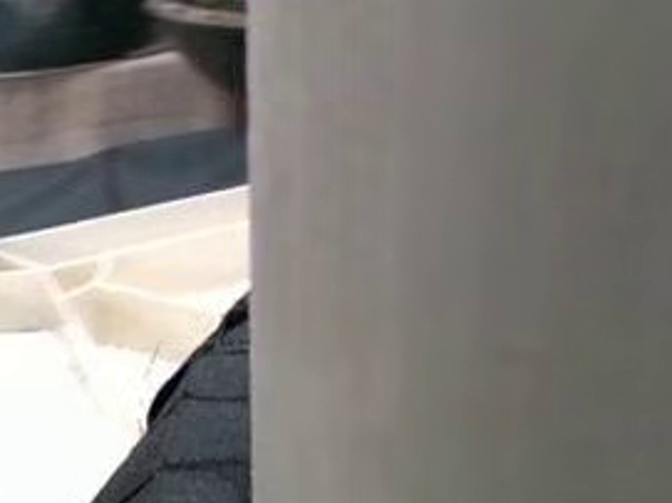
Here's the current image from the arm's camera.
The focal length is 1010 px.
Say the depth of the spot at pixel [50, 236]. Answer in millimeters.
about 498 mm

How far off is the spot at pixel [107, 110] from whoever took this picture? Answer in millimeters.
about 1107 mm

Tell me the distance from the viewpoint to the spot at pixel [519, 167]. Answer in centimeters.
about 4.9 cm

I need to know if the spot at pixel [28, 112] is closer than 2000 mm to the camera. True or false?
true

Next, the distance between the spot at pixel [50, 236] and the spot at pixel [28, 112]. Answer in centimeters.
about 62.7 cm

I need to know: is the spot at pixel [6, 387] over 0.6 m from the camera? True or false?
false

